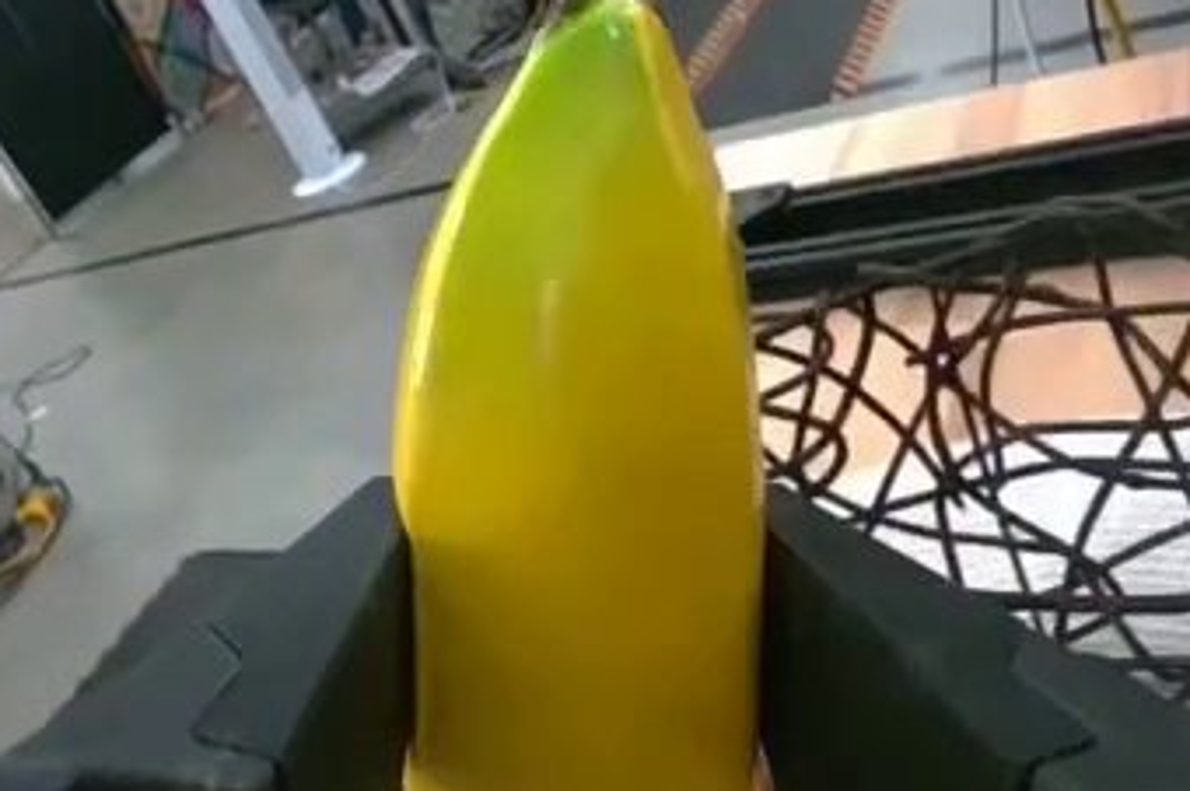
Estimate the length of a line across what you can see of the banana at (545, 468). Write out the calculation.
Physical span ≈ 2.9 cm
Edges: (393, 468), (761, 468)
Span in pixels = 761 - 393 = 368 px
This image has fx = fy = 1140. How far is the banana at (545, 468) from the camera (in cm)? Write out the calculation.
Distance from the camera = focal length · physical span / span in pixels = 1140 · 2.9 / 368 = 9.0 cm
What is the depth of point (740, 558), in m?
0.089
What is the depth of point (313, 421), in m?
2.585
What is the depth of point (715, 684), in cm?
8.9
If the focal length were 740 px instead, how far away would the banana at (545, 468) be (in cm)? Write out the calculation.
Distance from the camera = focal length · physical span / span in pixels = 740 · 2.9 / 368 = 5.8 cm
